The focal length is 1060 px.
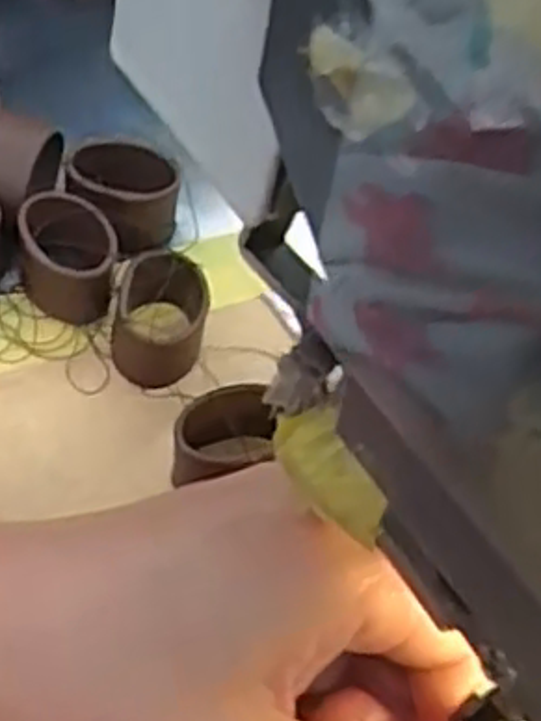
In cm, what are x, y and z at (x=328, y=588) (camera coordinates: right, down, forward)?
(1.0, 4.0, 18.4)

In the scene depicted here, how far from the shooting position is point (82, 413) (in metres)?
0.265

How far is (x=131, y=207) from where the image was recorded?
296mm

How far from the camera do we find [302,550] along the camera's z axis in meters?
0.184

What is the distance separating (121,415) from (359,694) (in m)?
0.094

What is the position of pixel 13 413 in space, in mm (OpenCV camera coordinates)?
(-63, 13, 260)

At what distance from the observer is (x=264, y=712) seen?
182 millimetres

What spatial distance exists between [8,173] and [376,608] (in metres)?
0.171

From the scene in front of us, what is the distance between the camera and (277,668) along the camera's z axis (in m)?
0.184

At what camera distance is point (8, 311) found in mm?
279

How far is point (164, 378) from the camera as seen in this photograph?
0.275m

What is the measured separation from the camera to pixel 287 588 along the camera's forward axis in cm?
18.3

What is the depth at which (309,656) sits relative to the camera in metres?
0.188

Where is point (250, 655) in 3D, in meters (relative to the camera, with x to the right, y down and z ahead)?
(-0.003, 0.051, 0.179)

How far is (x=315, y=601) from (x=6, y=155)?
17.0 cm

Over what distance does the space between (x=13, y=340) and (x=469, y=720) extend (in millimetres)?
149
